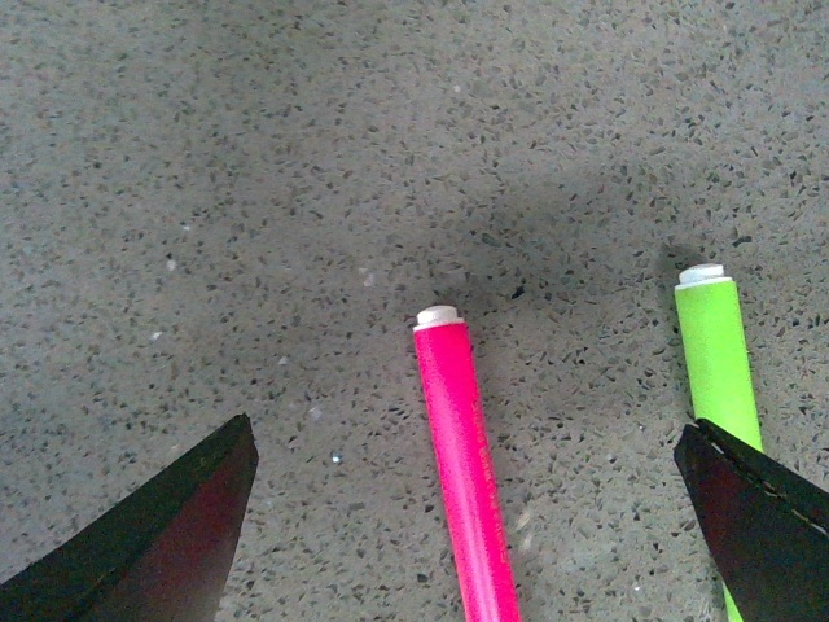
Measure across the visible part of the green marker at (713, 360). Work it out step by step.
Physical span ≈ 1.6 cm
Opposite edges: (686, 365), (746, 355)
Span in pixels = √((746 - 686)² + (365 - 355)²) = 61 px
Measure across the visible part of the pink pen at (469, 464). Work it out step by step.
Physical span ≈ 1.6 cm
Opposite edges: (438, 471), (491, 461)
Span in pixels = √((491 - 438)² + (471 - 461)²) = 54 px
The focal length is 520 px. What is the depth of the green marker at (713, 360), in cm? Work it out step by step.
Depth = focal length × physical span / span in pixels = 520 × 1.6 / 61 = 13.6 cm
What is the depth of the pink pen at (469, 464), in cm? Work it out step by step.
Depth = focal length × physical span / span in pixels = 520 × 1.6 / 54 = 15.4 cm
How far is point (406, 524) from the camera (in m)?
0.158
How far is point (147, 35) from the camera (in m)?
0.185
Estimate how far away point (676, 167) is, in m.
0.158
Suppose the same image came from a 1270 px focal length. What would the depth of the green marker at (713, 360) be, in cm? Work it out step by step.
Depth = focal length × physical span / span in pixels = 1270 × 1.6 / 61 = 33.3 cm
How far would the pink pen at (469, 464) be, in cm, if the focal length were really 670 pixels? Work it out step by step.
Depth = focal length × physical span / span in pixels = 670 × 1.6 / 54 = 19.9 cm
